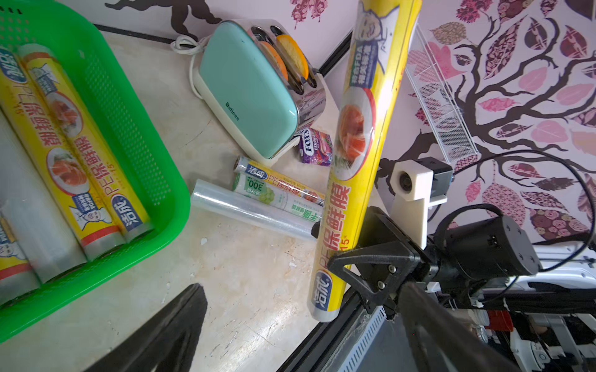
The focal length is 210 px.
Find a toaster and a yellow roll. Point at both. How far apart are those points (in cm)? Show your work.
Toaster: at (264, 101), depth ≈ 41.5 cm
Yellow roll: at (94, 154), depth ≈ 30.1 cm
Difference across the image ≈ 25.3 cm
Depth difference = 41.5 - 30.1 = 11.4 cm
Distance = √(difference across the image² + depth difference²) = √(25.3² + 11.4²) = 27.7 cm
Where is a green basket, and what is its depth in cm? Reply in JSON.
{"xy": [154, 182], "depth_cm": 32.4}
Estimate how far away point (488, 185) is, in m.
0.672
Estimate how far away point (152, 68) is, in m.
0.447
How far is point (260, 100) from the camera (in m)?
0.416
